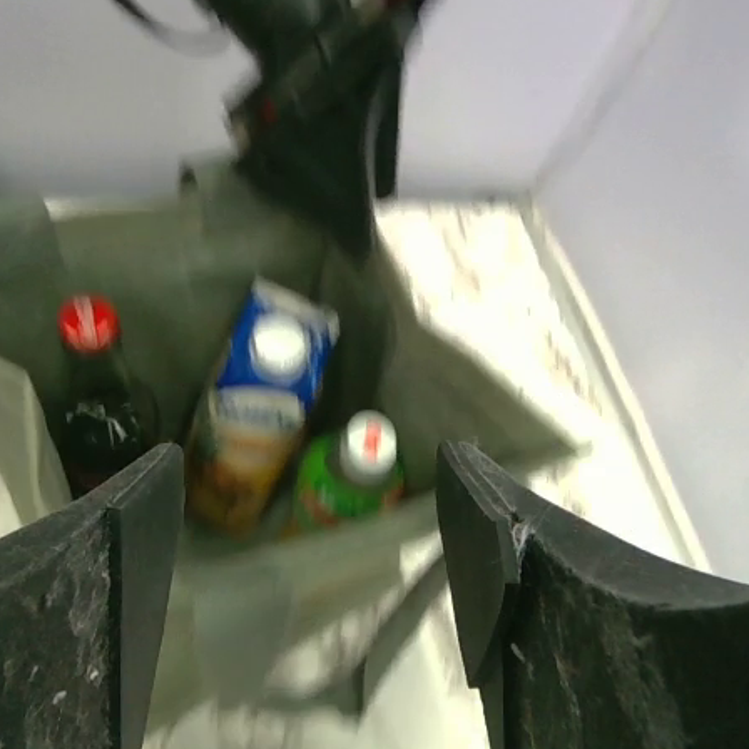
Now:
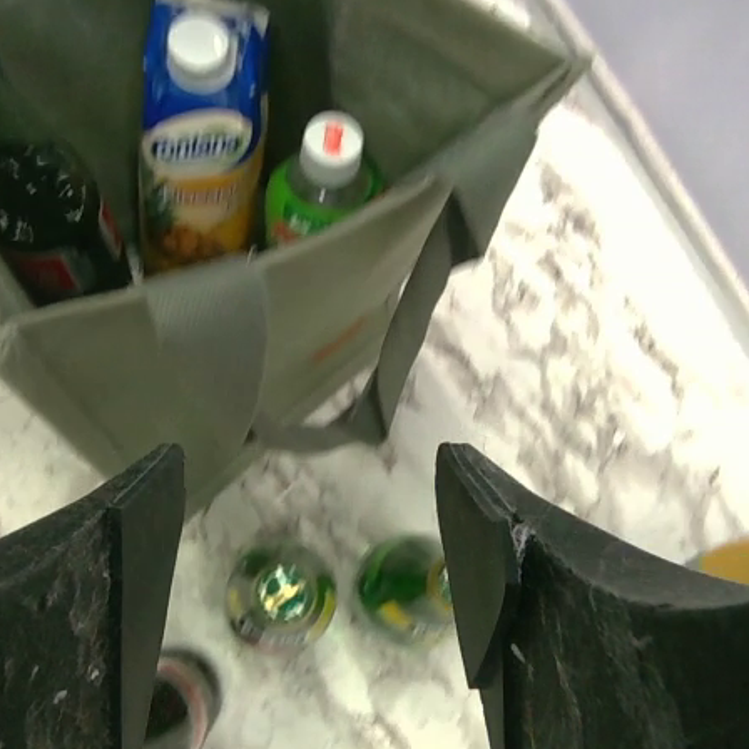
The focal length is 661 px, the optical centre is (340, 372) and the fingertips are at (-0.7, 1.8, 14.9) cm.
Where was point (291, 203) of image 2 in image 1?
[323, 476]
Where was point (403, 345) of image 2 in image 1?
[394, 638]
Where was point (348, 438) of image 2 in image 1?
[324, 703]
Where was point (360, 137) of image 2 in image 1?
[394, 440]
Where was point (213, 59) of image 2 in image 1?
[286, 356]
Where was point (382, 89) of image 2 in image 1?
[420, 407]
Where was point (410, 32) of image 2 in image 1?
[453, 384]
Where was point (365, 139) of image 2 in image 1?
[398, 441]
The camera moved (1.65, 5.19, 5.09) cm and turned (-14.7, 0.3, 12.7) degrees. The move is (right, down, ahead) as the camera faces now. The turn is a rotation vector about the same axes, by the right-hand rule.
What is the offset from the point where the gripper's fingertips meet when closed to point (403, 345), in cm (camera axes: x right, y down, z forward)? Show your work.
Same point in image 1: (394, 638)
Lens distortion: small
With the camera's turn undone = (394, 638) rotated by (14.7, -0.3, -12.7) degrees = (423, 441)
Parallax in y = 441 - 345 = 96 px
Pixels from centre = 441 - 372 = 69 px
Depth = (focal length * move down - pixels from centre * move ahead) / parallax = (661 * 5.19 - 69 * 5.09) / 96 = (3430.59 - 351.21) / 96 = 3079.38 / 96 = 32.1 cm
Right of the camera = (x - centre x) * depth / focal length = (403 - 340) * 32.1 / 661 = 3.1 cm
Down from the camera = (y - centre y) * depth / focal length = (345 - 372) * 32.1 / 661 = -1.3 cm
From the fingertips = (right, down, depth) - fingertips = (3.1, -1.3, 32.1) - (-0.7, 1.8, 14.9) = (3.8, -3.1, 17.2) cm
Would the fingertips close on that exact spot? no
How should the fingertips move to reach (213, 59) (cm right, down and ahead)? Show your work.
Same point in image 1: (286, 356)
Lens distortion: small
With the camera's turn undone = (286, 356) rotated by (14.7, -0.3, -12.7) degrees = (259, 196)
Parallax in y = 196 - 59 = 137 px
Pixels from centre = 196 - 372 = -176 px
Depth = (focal length * move down - pixels from centre * move ahead) / parallax = (661 * 5.19 - (-176) * 5.09) / 137 = (3430.59 - (-895.84)) / 137 = 4326.43 / 137 = 31.6 cm
Right of the camera: about -6.2 cm
Down from the camera: about -15.1 cm
From the fingertips = (right, down, depth) - fingertips = (-6.2, -15.1, 31.6) - (-0.7, 1.8, 14.9) = (-5.5, -16.9, 16.7) cm
Would the fingertips close on that exact spot? no
